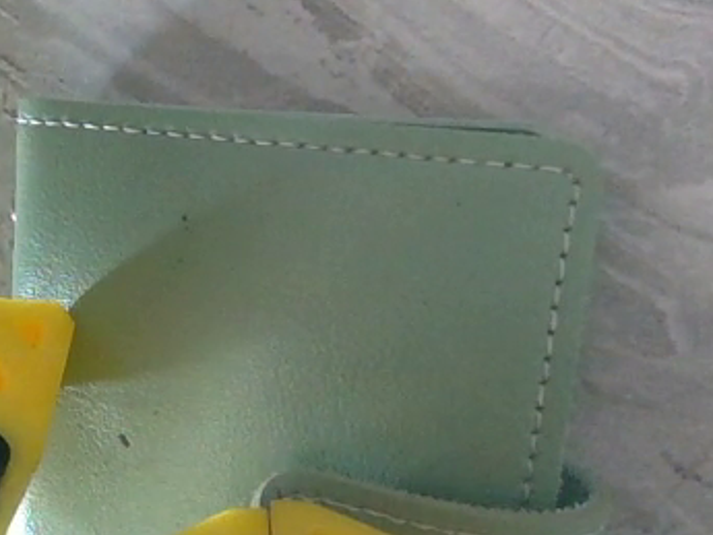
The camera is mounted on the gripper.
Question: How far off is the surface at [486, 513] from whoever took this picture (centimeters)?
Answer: 9.3 cm.

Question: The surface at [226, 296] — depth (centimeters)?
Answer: 9.9 cm.

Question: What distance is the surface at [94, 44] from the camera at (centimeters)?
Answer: 11.7 cm.

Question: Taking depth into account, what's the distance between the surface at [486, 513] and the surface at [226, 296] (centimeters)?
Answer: 3.9 cm.

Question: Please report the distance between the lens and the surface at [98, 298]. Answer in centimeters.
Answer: 10.4 cm.

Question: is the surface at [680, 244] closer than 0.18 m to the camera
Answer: Yes.

